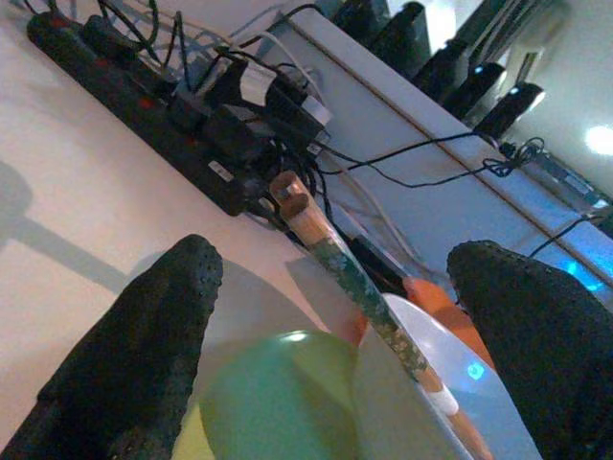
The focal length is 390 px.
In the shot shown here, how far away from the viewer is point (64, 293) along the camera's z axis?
154 millimetres

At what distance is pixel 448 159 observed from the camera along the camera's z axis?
54.1 cm

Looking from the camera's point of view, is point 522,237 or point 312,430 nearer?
point 312,430

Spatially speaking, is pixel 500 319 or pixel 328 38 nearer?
pixel 500 319

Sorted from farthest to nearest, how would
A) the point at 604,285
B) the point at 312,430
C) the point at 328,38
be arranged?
1. the point at 328,38
2. the point at 604,285
3. the point at 312,430

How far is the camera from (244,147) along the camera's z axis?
332 millimetres

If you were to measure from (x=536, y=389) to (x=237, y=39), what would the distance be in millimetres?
607

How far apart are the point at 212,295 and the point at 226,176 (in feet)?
0.879

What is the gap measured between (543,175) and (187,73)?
494mm

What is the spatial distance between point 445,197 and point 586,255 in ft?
0.598

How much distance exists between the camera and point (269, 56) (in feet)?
2.024

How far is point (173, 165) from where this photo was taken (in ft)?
1.150

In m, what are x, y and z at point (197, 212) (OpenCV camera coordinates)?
(-0.091, -0.015, 0.318)

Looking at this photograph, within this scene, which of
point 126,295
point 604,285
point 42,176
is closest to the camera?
point 126,295

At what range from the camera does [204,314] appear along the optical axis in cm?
9.1

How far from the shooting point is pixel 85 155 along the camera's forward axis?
0.847ft

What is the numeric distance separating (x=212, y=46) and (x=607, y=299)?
0.617 meters

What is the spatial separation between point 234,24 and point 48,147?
1.439ft

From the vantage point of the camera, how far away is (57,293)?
15.2cm

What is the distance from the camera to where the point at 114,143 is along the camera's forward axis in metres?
0.306

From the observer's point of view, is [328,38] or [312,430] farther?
[328,38]

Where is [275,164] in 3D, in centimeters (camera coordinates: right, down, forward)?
(-4.3, -8.5, 49.9)

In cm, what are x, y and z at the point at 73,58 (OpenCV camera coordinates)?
(-20.7, -15.1, 33.7)
